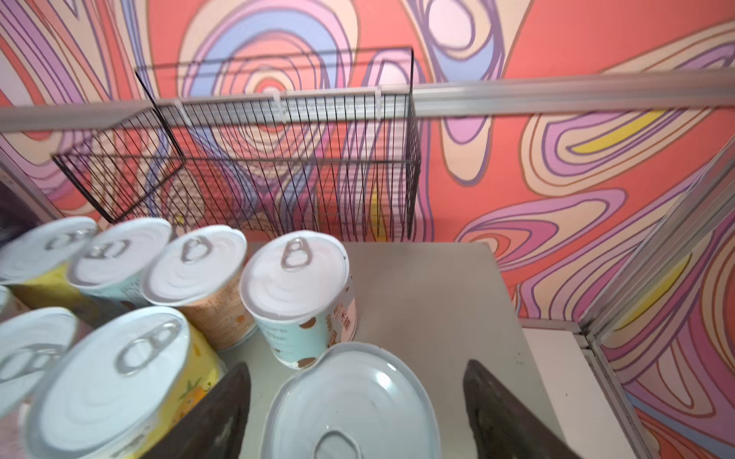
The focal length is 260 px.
The yellow can seen at x=136, y=375 sits 123 millimeters from the gripper's fingertips.
